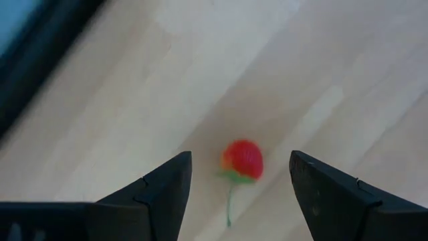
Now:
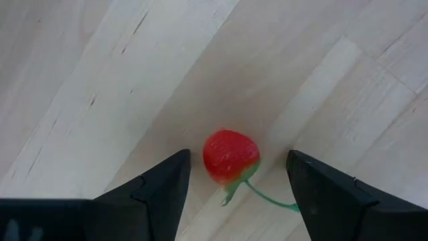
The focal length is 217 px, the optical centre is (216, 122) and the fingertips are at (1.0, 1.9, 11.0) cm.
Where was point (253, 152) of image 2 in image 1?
[258, 163]
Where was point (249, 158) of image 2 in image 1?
[255, 166]
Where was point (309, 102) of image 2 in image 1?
[308, 127]
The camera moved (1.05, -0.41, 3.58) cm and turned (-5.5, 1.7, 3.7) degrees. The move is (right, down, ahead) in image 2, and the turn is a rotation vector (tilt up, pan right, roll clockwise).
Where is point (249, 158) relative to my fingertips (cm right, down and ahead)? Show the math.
In image 1: (255, 166)
Lens distortion: small
With the camera's turn undone = (255, 166) rotated by (5.5, -1.7, -3.7) degrees = (250, 142)
Disparity in y = 142 − 158 = -16 px
Pixels from centre = 142 − 122 = 20 px
Depth = (focal length × move down − pixels from centre × move ahead) / disparity = (217 × (-0.41) − 20 × 3.58) / (-16) = (-88.97 − 71.6) / (-16) = -160.57 / (-16) = 10.0 cm
Right of the camera = (x − centre x) × depth / focal length = (249 − 216) × 10.0 / 217 = 1.5 cm
Down from the camera = (y − centre y) × depth / focal length = (158 − 122) × 10.0 / 217 = 1.7 cm
Offset = (right, down, depth) − fingertips = (1.5, 1.7, 10.0) − (1.0, 1.9, 11.0) = (0.5, -0.2, -1.0) cm
If I closed now, would that point be between the fingertips? yes
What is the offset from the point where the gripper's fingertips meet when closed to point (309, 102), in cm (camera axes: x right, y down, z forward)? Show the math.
In image 1: (308, 127)
Lens distortion: small
With the camera's turn undone = (308, 127) rotated by (5.5, -1.7, -3.7) degrees = (300, 101)
Disparity in x = 300 − 309 = -9 px, too small to triangulate
Depth ≈ 10.4 cm
Right of the camera = (x − centre x) × depth / focal length = (309 − 216) × 10.4 / 217 = 4.5 cm
Down from the camera = (y − centre y) × depth / focal length = (102 − 122) × 10.4 / 217 = -1.0 cm
Offset = (right, down, depth) − fingertips = (4.5, -1.0, 10.4) − (1.0, 1.9, 11.0) = (3.5, -2.9, -0.6) cm
If I closed now, would that point be between the fingertips? no
